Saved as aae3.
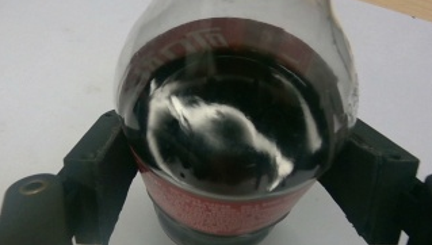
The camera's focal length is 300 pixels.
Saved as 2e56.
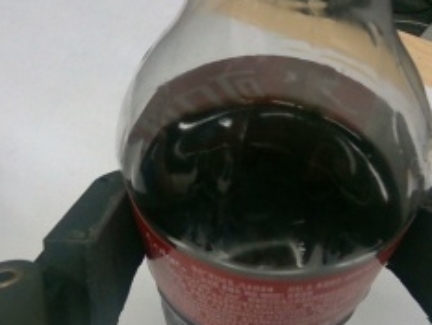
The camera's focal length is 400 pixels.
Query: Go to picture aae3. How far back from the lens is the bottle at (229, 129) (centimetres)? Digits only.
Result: 6.7
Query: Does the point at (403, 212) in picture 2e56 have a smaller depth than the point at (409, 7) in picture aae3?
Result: Yes
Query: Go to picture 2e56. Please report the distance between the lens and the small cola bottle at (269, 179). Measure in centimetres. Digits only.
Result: 6.6
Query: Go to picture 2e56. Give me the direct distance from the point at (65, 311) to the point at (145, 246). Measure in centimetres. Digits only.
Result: 2.1
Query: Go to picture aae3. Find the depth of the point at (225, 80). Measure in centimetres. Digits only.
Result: 6.8
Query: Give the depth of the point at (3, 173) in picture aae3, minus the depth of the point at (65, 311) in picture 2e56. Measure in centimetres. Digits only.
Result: 10.5
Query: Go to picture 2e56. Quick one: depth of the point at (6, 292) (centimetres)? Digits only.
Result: 6.1
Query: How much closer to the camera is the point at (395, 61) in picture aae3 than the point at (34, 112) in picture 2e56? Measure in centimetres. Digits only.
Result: 4.5
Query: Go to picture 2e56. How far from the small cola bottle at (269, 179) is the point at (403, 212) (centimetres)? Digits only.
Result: 2.5
